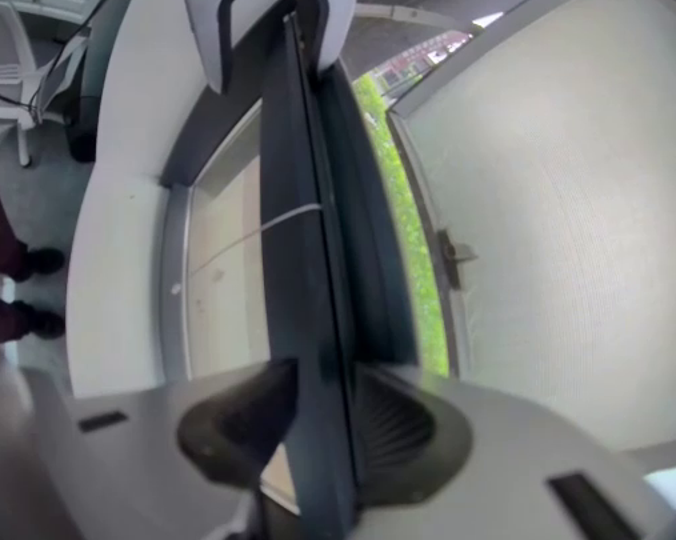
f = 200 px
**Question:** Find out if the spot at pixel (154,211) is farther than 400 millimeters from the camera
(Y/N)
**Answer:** Y

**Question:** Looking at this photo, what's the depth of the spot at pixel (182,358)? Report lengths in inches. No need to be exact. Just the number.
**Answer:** 20

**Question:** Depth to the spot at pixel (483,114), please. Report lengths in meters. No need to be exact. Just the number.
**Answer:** 0.29

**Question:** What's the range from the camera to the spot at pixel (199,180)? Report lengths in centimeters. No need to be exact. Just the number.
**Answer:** 59

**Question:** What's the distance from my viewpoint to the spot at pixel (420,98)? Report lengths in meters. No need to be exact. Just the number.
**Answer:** 0.38

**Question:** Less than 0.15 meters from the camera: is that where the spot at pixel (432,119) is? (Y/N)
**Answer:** N

